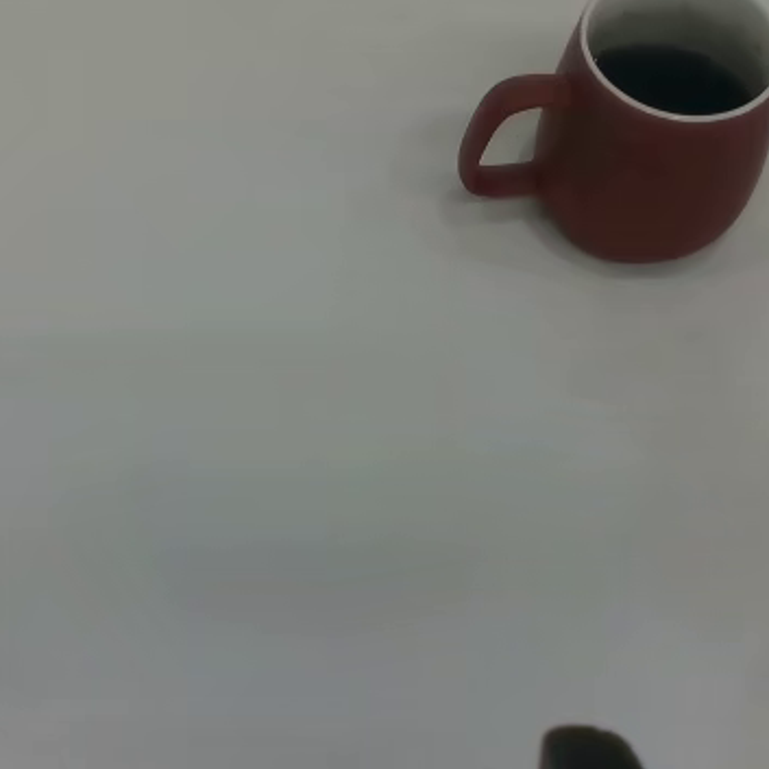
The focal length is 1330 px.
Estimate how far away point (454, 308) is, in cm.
56.7
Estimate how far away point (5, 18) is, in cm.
64.1
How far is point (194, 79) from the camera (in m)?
0.624
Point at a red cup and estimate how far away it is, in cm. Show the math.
Position in the image: (652, 133)
Opposite edges: (558, 65), (761, 172)
Span in pixels = sqrt((761 - 558)**2 + (172 - 65)**2) = 229 px
Actual span ~ 9.1 cm
Distance from the camera = focal length * actual span / span in pixels = 1330 * 9.1 / 229 = 52.9 cm
